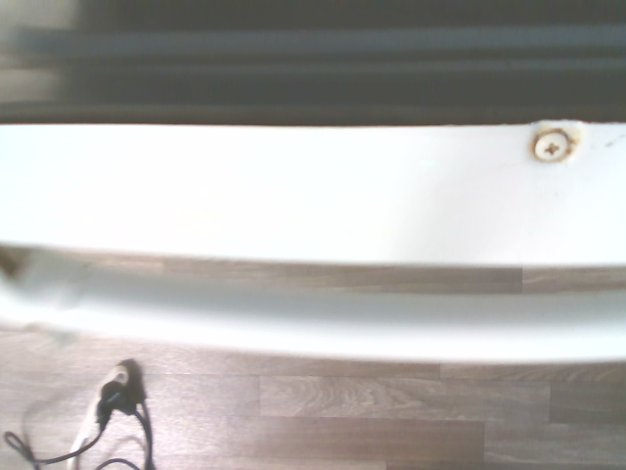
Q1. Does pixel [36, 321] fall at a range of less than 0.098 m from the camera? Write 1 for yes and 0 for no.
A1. 0

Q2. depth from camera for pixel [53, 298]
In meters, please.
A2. 0.226 m

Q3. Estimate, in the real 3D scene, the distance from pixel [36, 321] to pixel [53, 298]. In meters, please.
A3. 0.010 m

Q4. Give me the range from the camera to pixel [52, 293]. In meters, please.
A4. 0.227 m

